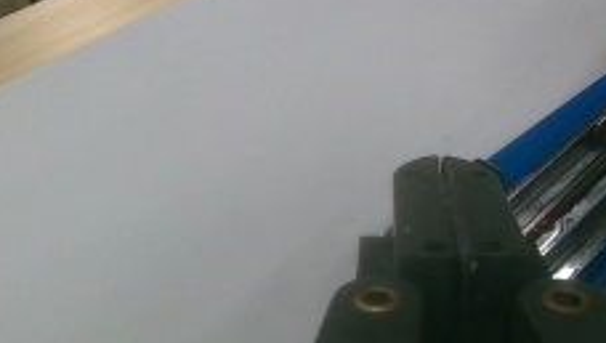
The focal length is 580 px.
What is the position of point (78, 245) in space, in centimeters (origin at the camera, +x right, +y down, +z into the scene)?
(-6.1, 2.1, 16.9)

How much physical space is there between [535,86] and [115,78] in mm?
149

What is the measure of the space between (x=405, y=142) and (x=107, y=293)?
0.300 feet

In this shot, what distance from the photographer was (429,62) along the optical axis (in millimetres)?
196

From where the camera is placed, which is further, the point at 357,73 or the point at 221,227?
the point at 357,73

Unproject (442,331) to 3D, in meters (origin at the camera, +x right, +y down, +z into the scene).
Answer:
(0.020, 0.023, 0.080)

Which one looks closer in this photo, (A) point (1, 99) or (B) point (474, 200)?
(B) point (474, 200)

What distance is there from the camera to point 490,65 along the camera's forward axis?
189 mm

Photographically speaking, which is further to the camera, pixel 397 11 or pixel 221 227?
pixel 397 11

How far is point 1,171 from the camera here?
198 millimetres

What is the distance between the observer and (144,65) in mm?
224

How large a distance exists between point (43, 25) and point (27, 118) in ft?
0.357

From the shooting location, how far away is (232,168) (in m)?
0.178

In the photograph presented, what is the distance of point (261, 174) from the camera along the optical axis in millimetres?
174

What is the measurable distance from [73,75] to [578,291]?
0.670 feet

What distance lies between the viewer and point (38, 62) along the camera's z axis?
11.10 inches

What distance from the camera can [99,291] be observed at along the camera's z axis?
6.17 inches

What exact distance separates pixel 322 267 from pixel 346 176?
0.031 m

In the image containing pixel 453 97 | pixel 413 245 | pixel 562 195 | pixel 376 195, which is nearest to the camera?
pixel 413 245

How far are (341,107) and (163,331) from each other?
8.7 centimetres

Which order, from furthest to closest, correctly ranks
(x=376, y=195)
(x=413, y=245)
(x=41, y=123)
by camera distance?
(x=41, y=123)
(x=376, y=195)
(x=413, y=245)

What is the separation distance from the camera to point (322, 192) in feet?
0.540

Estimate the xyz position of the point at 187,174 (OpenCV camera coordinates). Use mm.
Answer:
(-34, 1, 180)
